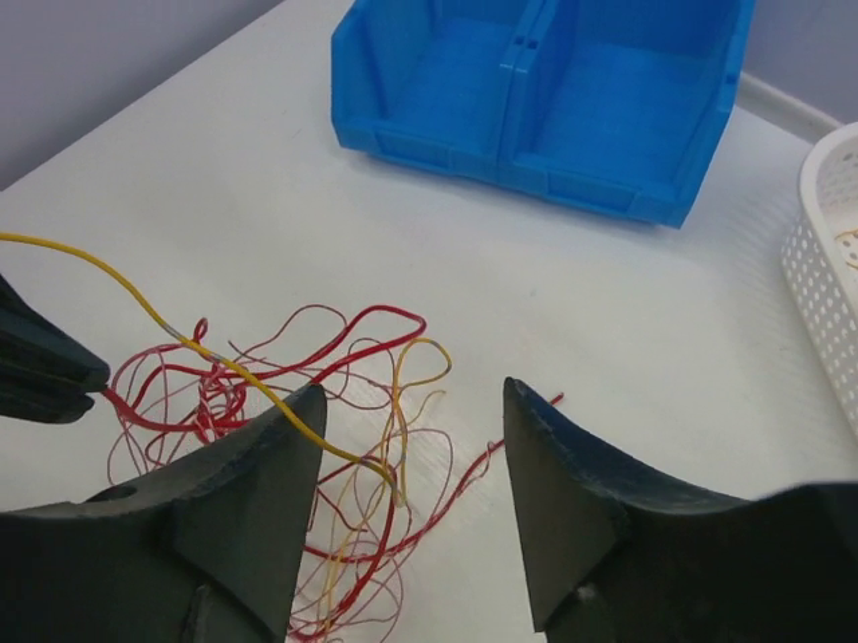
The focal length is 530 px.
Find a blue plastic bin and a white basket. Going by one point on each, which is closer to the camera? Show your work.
Blue plastic bin: at (582, 103), depth ≈ 51.0 cm
White basket: at (821, 248), depth ≈ 33.2 cm
Compare the depths: 33.2 < 51.0
Answer: white basket
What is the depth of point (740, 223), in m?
0.44
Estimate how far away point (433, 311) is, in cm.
43.0
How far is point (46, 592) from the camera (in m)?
0.04
